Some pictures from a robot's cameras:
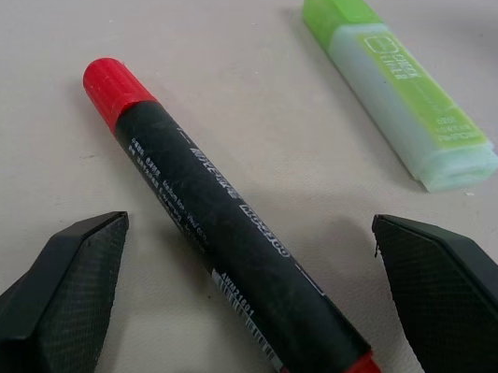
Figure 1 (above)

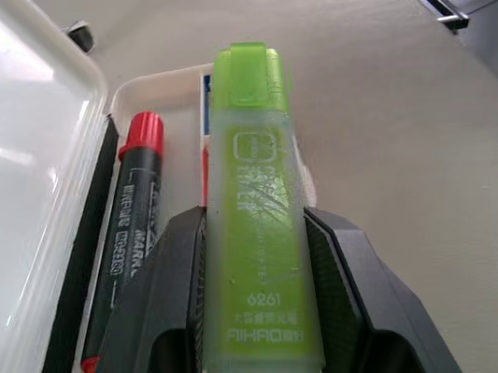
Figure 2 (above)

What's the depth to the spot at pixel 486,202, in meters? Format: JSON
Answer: {"answer_m": 0.144}
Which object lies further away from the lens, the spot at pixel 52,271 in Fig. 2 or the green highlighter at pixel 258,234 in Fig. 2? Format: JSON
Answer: {"answer": "spot at pixel 52,271 in Fig. 2"}
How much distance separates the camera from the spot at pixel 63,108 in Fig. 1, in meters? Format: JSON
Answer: {"answer_m": 0.129}
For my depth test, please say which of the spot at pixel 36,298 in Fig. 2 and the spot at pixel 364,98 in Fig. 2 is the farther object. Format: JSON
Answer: {"answer": "spot at pixel 364,98 in Fig. 2"}
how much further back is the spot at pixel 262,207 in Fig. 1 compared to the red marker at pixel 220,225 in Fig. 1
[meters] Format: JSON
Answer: {"answer_m": 0.023}
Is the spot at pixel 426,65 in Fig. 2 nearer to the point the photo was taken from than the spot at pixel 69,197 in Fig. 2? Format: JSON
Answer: {"answer": false}
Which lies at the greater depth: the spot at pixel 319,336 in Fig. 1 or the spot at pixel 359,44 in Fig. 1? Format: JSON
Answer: {"answer": "spot at pixel 359,44 in Fig. 1"}
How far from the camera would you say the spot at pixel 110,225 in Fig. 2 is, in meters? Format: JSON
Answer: {"answer_m": 0.144}
